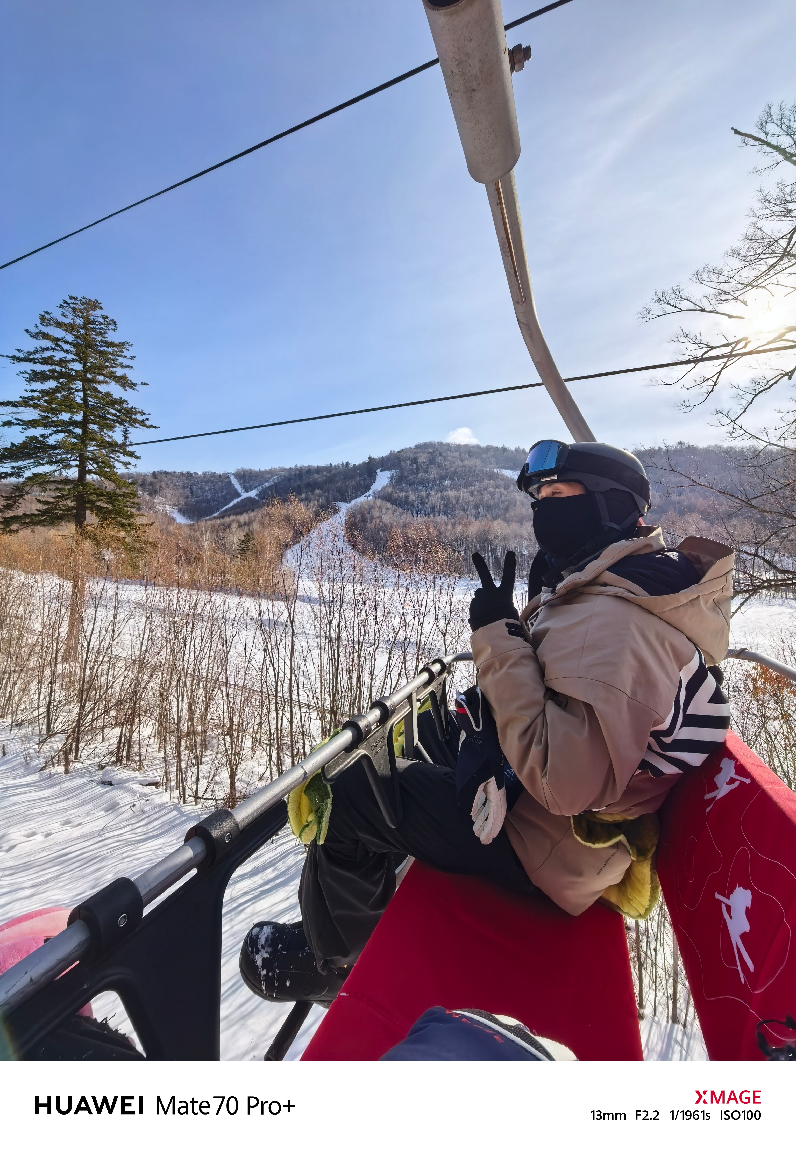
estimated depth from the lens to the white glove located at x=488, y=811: 40.7 inches
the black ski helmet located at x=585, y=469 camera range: 49.4 inches
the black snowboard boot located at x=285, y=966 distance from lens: 51.6 inches
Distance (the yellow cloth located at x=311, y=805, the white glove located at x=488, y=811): 12.8 inches
